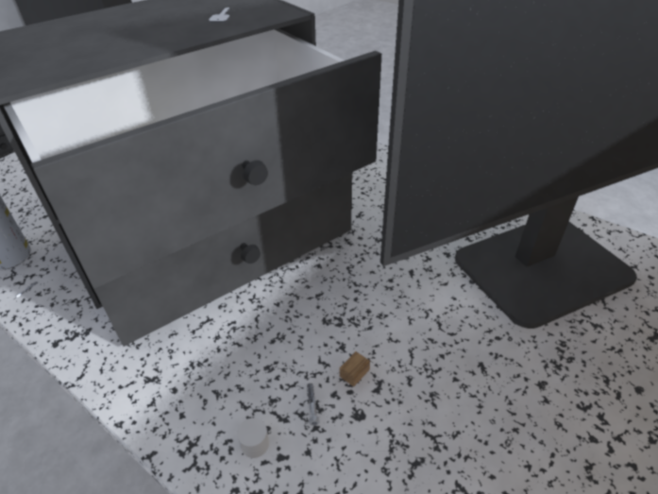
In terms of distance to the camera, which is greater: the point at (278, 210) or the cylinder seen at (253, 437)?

Of the point at (278, 210) and the cylinder seen at (253, 437), the one sitting further away is the point at (278, 210).

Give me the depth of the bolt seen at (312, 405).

The camera is separated from the bolt seen at (312, 405) by 0.575 m.

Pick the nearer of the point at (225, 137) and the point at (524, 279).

Of the point at (225, 137) and the point at (524, 279), nearest the camera position is the point at (225, 137).

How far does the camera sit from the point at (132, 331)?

The camera sees the point at (132, 331) at a depth of 0.638 m.

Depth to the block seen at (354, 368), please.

The range from the camera to the block seen at (354, 368) is 0.597 m.

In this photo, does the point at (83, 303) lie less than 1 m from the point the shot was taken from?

Yes

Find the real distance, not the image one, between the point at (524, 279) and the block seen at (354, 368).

Going straight from the point at (524, 279) to the block seen at (354, 368) covers 0.300 m.

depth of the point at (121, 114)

Measured from the camera, the point at (121, 114) is 0.654 m away.

